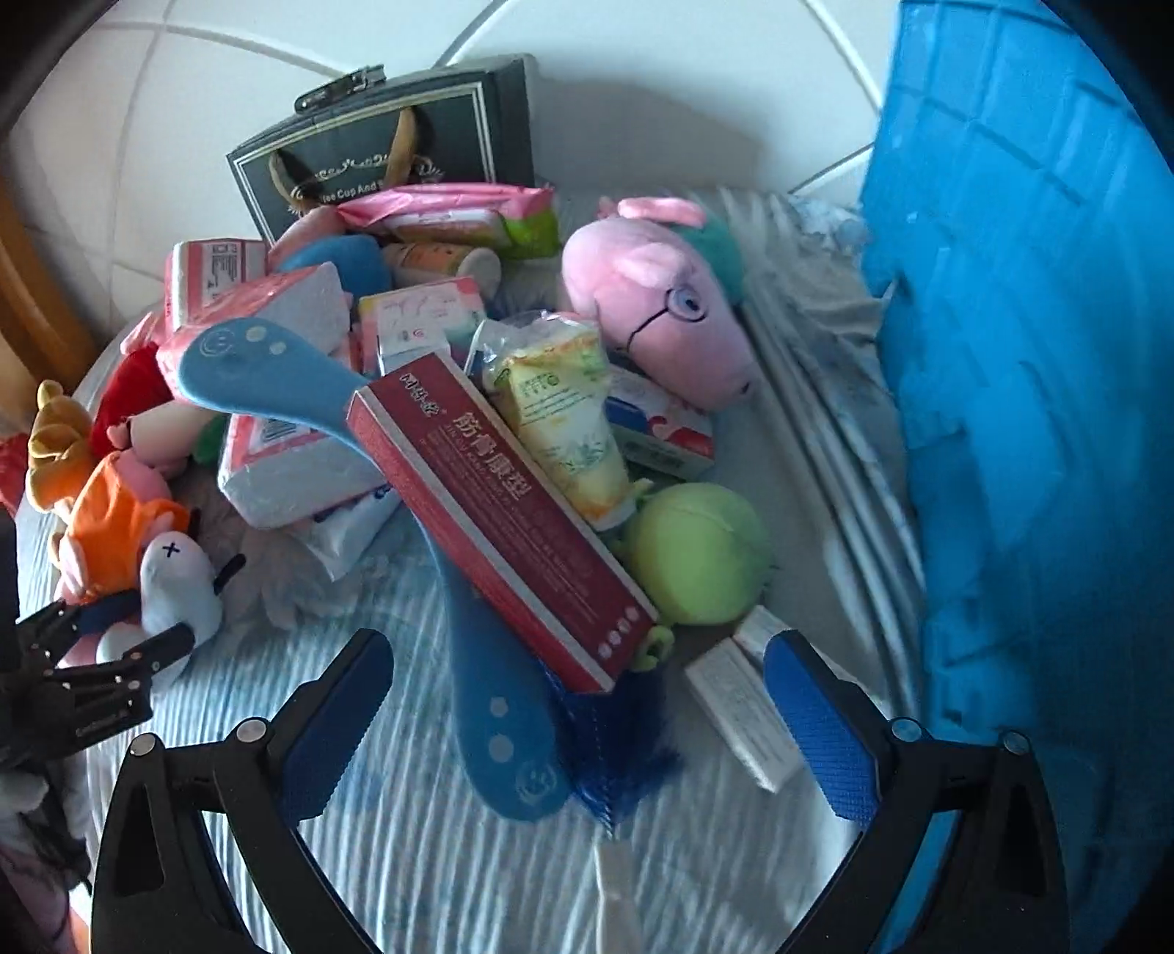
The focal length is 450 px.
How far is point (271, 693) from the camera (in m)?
0.19
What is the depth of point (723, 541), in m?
0.17
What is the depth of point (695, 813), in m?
0.16
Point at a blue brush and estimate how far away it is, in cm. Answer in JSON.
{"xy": [507, 704], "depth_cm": 15.7}
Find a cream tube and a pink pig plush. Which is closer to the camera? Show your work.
Cream tube: pixel (573, 434), depth ≈ 16.1 cm
Pink pig plush: pixel (660, 309), depth ≈ 20.0 cm
Compare the depths: 16.1 < 20.0
Closer to the camera: cream tube
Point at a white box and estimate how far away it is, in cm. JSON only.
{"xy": [742, 712], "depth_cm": 17.1}
